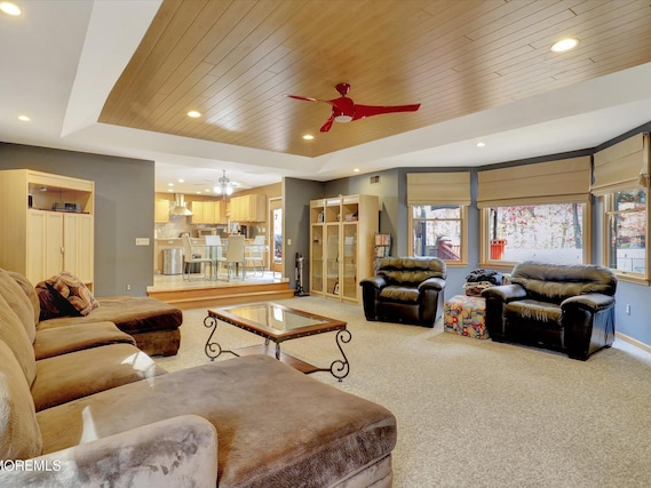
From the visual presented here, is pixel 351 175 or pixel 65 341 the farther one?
pixel 351 175

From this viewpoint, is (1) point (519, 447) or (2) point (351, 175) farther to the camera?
(2) point (351, 175)

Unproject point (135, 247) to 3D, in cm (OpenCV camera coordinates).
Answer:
(-325, 6, 614)

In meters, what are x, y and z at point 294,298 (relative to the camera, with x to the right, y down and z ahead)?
(-0.65, 1.14, 7.59)

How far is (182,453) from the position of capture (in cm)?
102

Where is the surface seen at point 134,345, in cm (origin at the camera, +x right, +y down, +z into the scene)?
(-140, 75, 263)

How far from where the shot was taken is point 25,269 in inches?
175

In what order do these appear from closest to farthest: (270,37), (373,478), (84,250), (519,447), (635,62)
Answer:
1. (373,478)
2. (519,447)
3. (270,37)
4. (635,62)
5. (84,250)

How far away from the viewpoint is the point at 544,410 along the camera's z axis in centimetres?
271

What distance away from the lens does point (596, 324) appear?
3886mm

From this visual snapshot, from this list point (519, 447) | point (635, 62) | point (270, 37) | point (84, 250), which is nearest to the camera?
point (519, 447)

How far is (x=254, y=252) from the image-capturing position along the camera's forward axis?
9189 millimetres

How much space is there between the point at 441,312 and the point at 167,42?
4.72 m

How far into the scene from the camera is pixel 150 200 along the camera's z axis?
628cm

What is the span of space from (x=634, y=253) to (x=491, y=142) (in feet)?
7.24

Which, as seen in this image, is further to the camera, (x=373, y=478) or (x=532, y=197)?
(x=532, y=197)

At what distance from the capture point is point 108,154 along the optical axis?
5768mm

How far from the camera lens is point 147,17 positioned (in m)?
2.37

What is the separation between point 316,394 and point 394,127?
13.6 ft

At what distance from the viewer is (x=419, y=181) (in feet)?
22.0

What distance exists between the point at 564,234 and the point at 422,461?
16.8 ft

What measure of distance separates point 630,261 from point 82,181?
295 inches

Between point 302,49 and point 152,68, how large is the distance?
1.33 metres
